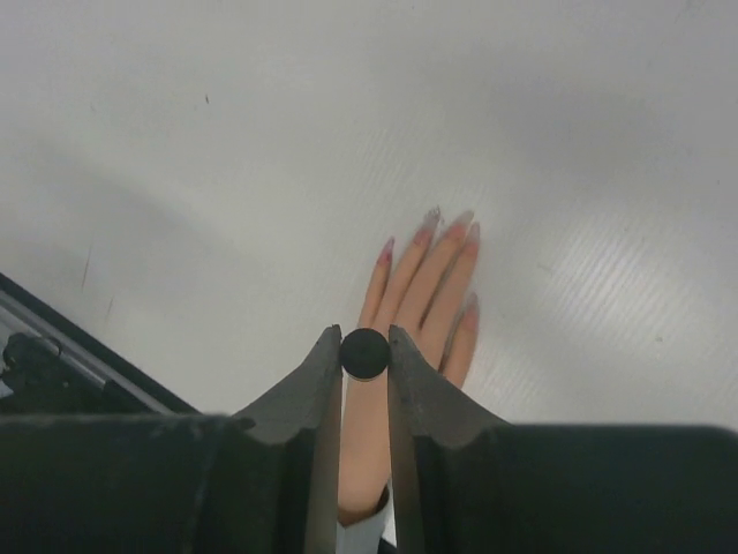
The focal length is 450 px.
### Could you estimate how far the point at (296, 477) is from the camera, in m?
That's 0.052m.

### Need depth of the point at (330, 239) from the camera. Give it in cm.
The camera is 35.5cm from the point at (330, 239).

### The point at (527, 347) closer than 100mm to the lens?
no

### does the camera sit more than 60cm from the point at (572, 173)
no

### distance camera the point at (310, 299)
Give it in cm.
It's roughly 37.0cm from the lens.

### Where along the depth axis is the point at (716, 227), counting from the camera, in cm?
Maybe 26.9cm.

